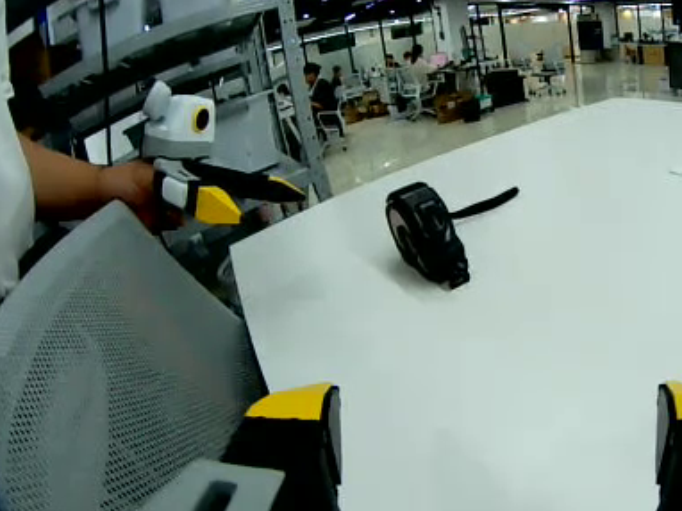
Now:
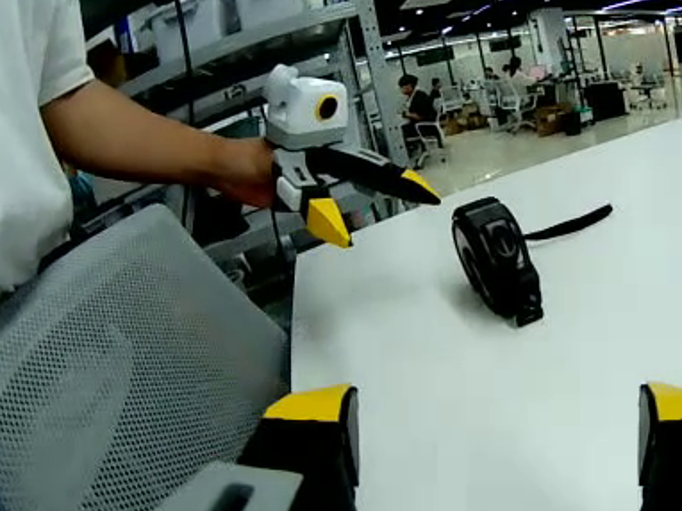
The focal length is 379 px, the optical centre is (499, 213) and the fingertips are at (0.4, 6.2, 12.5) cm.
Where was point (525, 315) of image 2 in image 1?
[455, 279]
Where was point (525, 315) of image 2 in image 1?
[455, 279]
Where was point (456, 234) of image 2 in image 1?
[390, 215]
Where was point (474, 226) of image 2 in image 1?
[409, 206]
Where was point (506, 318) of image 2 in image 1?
[438, 283]
